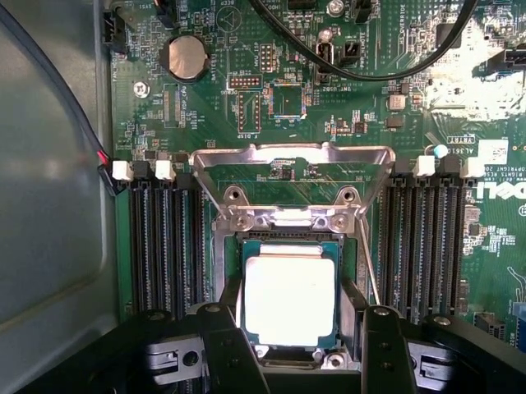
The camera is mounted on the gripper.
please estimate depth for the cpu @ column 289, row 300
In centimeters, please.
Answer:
15.1 centimeters
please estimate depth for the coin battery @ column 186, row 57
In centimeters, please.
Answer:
15.5 centimeters
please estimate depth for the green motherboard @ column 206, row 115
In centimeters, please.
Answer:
16.2 centimeters
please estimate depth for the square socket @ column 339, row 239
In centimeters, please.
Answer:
15.6 centimeters
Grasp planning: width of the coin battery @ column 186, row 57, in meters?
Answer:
0.019 meters
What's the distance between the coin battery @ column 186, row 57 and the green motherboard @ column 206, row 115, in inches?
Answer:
1.1 inches
